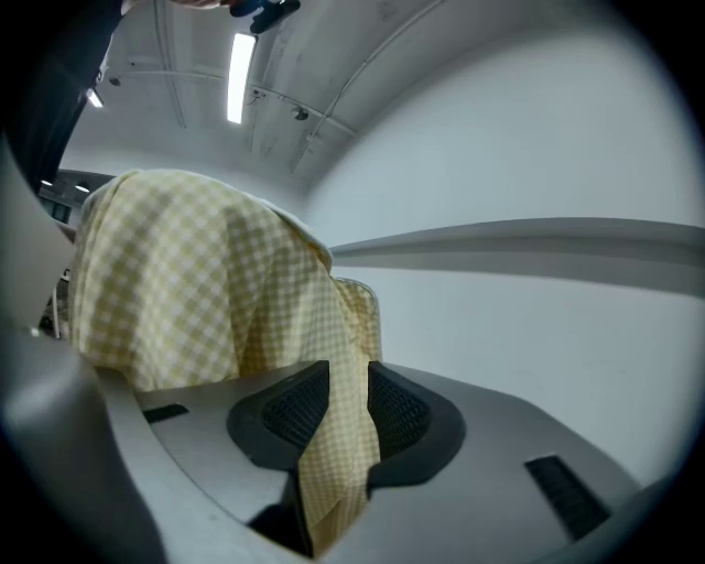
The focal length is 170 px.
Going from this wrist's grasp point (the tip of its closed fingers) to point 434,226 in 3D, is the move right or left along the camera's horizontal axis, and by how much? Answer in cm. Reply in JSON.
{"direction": "right", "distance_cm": 38.0}

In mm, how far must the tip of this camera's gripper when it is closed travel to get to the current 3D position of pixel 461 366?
696

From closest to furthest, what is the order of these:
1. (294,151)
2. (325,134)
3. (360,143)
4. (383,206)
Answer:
(383,206) < (360,143) < (325,134) < (294,151)

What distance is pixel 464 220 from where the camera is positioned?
1.838ft

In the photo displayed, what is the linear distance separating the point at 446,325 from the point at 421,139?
1.087 meters

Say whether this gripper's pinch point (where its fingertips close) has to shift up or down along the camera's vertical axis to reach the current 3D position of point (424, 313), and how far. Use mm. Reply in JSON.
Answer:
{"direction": "down", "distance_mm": 100}

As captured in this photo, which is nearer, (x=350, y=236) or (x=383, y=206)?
(x=383, y=206)

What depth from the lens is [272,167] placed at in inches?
102.03

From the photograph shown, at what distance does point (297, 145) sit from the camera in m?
2.202

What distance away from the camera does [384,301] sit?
3.303ft

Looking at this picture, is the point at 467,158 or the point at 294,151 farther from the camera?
the point at 294,151

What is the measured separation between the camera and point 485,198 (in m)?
0.492

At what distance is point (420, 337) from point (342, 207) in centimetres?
130.7

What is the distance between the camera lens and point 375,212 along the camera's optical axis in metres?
1.066

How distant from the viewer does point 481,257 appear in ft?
1.861

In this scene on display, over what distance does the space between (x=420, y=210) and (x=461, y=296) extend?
1.482ft

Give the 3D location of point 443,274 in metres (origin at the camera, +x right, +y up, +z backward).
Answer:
(0.427, 0.033, -0.709)

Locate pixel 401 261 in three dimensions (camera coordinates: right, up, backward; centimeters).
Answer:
(29.7, 11.9, -94.5)

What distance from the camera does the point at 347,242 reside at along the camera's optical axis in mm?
1289

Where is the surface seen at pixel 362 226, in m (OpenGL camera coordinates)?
(0.088, 0.400, -1.160)

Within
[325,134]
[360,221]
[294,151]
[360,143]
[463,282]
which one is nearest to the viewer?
[463,282]

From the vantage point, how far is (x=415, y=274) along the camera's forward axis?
845mm

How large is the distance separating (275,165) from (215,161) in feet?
3.635

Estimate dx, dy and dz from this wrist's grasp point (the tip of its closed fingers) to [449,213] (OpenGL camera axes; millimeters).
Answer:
(430, 346, -512)

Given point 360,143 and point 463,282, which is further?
point 360,143

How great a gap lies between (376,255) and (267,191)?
2696mm

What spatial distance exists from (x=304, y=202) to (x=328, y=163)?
957 millimetres
